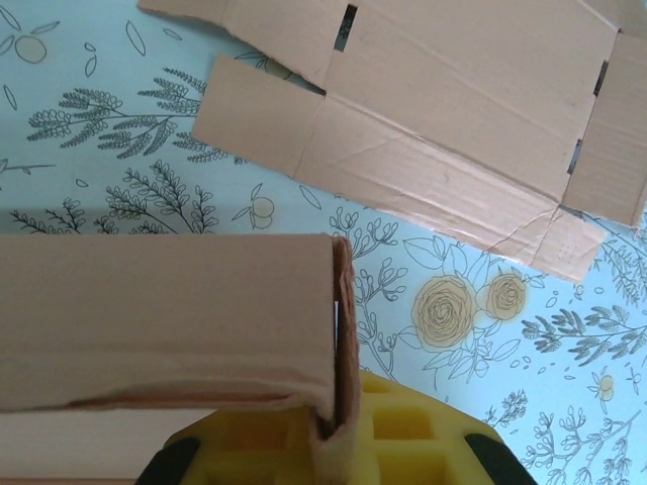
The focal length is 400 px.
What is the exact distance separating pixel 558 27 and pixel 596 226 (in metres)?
0.12

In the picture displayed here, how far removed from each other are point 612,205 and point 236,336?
23.0cm

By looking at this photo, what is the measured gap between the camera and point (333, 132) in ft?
0.55

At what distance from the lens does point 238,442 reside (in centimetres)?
6.6

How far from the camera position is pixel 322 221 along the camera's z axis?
0.589 ft

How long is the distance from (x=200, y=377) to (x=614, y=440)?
0.30m

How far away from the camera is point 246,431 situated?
69 millimetres

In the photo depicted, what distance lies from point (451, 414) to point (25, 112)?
0.17 metres

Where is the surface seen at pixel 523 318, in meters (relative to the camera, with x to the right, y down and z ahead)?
(0.112, 0.044, 0.223)

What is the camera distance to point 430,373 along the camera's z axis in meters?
0.20

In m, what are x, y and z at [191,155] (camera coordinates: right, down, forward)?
(-0.055, -0.035, 0.159)

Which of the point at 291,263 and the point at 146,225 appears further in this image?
the point at 146,225

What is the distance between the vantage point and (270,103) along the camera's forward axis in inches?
6.31

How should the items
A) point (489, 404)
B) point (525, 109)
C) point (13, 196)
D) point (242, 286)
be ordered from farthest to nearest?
point (489, 404)
point (525, 109)
point (13, 196)
point (242, 286)

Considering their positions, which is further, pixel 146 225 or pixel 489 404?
pixel 489 404

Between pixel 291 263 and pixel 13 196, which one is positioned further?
pixel 13 196

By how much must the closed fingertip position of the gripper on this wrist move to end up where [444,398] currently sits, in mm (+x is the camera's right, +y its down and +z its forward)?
(61, 47, 115)

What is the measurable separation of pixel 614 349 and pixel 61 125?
1.055 ft

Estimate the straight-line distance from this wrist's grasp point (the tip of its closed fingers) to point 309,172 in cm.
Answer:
10.4

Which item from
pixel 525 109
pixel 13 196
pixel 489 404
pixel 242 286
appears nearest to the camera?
pixel 242 286

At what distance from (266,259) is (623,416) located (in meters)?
0.30

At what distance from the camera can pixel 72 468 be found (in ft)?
0.47

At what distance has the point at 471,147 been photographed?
19.0cm

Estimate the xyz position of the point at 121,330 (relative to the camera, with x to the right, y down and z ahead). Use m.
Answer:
(-0.035, 0.015, 0.068)

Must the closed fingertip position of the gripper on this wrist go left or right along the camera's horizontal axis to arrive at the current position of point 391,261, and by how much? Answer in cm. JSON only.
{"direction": "right", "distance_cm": 3.1}

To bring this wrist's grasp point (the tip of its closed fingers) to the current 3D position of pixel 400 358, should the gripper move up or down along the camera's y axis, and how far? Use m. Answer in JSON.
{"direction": "down", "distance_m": 0.023}

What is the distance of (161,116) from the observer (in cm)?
15.4
